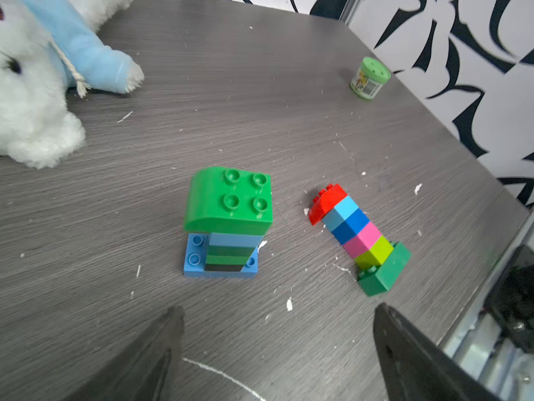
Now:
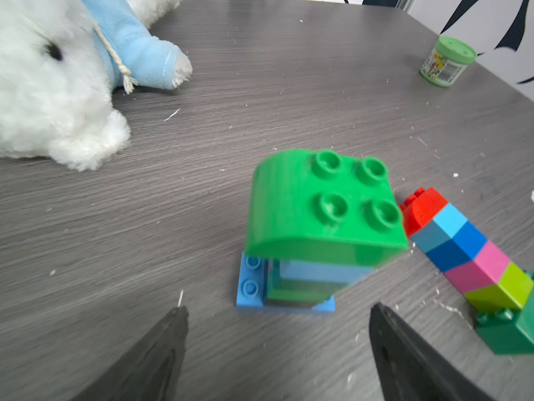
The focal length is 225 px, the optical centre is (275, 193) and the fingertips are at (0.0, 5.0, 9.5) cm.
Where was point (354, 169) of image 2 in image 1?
[248, 179]
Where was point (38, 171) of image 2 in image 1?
out of view
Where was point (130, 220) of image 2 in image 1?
[90, 211]
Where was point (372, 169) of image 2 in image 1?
[259, 179]
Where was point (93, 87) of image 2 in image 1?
[50, 95]
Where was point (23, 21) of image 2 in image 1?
out of view
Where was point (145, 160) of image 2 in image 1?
[101, 159]
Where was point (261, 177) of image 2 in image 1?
[193, 185]
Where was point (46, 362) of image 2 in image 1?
[26, 322]
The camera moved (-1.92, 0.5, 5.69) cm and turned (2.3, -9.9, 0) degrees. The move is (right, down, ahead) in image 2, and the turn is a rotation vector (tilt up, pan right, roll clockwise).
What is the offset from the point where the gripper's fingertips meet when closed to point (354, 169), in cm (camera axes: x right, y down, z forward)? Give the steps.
Same point in image 1: (248, 179)
Lens distortion: small
With the camera's turn undone = (248, 179) rotated by (-2.3, 9.9, 0) degrees = (287, 188)
Parallax in x = 287 - 354 = -67 px
Pixels from centre = 287 - 275 = 12 px
Depth = (focal length * move right - pixels from centre * move ahead) / parallax = (225 * (-1.92) - 12 * 5.69) / (-67) = (-432 - 68.28) / (-67) = -500.28 / (-67) = 7.5 cm
Right of the camera = (x - centre x) * depth / focal length = (354 - 275) * 7.5 / 225 = 2.6 cm
Down from the camera = (y - centre y) * depth / focal length = (169 - 193) * 7.5 / 225 = -0.8 cm
Offset = (right, down, depth) - fingertips = (2.6, -0.8, 7.5) - (0.0, 5.0, 9.5) = (2.6, -5.8, -2.0) cm
Between the fingers? no
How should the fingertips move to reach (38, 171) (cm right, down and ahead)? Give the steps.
Same point in image 1: out of view, so can't triangulate
Depth by eye: about 17.5 cm
Right of the camera = (x - centre x) * depth / focal length = (38 - 275) * 17.5 / 225 = -18.4 cm
Down from the camera = (y - centre y) * depth / focal length = (171 - 193) * 17.5 / 225 = -1.7 cm
Offset = (right, down, depth) - fingertips = (-18.4, -1.7, 17.5) - (0.0, 5.0, 9.5) = (-18.4, -6.7, 8.0) cm
Between the fingers? no
